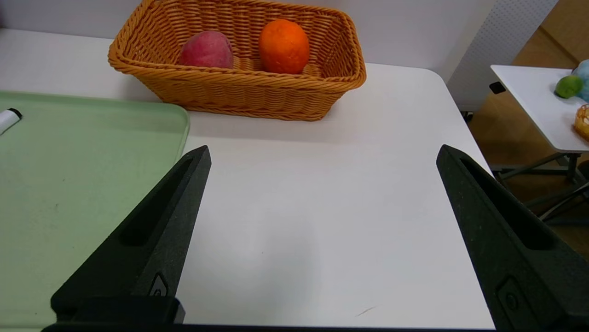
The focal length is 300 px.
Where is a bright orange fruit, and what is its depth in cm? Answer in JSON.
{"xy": [283, 36], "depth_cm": 39.8}
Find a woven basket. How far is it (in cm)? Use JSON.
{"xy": [246, 91], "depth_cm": 35.6}
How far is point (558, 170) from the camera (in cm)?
149.2
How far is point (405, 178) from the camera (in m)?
0.375
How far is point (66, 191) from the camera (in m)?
0.307
